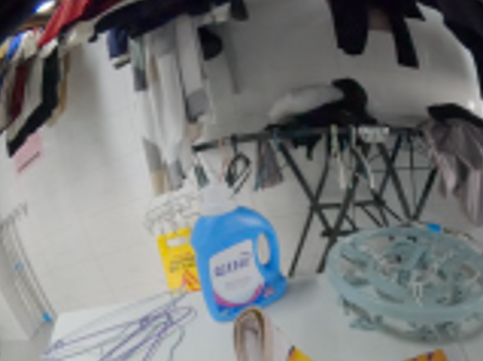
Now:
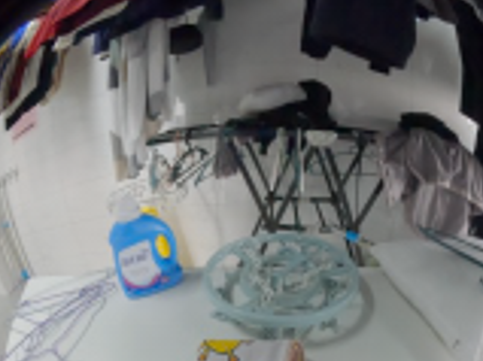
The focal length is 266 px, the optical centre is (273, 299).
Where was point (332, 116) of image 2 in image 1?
[370, 114]
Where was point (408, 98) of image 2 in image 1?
[427, 92]
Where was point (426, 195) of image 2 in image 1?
[476, 182]
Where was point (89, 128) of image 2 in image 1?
[104, 152]
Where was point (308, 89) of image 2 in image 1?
[344, 87]
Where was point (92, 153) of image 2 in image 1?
[111, 178]
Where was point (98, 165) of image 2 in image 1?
[120, 191]
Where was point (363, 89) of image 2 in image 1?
[385, 86]
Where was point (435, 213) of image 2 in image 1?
out of view
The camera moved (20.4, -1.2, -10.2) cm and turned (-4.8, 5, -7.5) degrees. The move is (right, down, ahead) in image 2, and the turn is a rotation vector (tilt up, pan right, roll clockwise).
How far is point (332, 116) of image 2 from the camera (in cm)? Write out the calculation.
In image 1: (370, 114)
Lens distortion: too large to triangulate
Depth ≈ 100.8 cm
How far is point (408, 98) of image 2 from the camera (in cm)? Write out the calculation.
In image 1: (427, 92)
Lens distortion: too large to triangulate
Depth ≈ 111.2 cm
